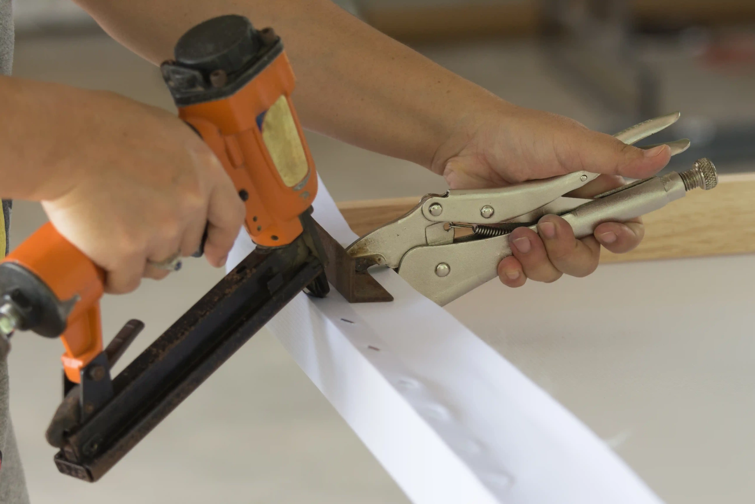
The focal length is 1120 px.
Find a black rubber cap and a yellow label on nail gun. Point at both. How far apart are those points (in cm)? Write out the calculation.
Black rubber cap: at (218, 45), depth: about 62.4 cm
Yellow label on nail gun: at (285, 143), depth: about 66.3 cm
Offset in the image plane: about 6.1 cm
Depth offset = 66.3 - 62.4 = 3.9 cm
Distance = sqrt(offset in the image plane^2 + depth offset^2) = sqrt(6.1^2 + 3.9^2) = 7.2 cm
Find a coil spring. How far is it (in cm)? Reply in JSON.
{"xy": [497, 229], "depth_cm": 83.0}
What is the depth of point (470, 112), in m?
0.86
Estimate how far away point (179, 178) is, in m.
0.60
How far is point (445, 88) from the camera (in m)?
0.86
